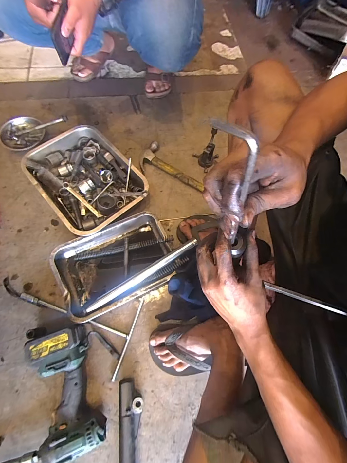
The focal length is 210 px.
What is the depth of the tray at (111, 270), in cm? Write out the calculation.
Edge pixels: (64, 301), (196, 240)
Physical size ≈ 40.0 cm
Apparent size = sqrt((196 - 64)^2 + (301 - 240)^2) = 145 px
Distance from the camera = focal length * physical size / apparent size = 210 * 40.0 / 145 = 57.9 cm
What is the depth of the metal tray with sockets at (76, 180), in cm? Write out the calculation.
Edge pixels: (54, 137), (118, 218)
Physical size ≈ 32.4 cm
Apparent size = sqrt((118 - 54)^2 + (218 - 137)^2) = 103 px
Distance from the camera = focal length * physical size / apparent size = 210 * 32.4 / 103 = 66.1 cm
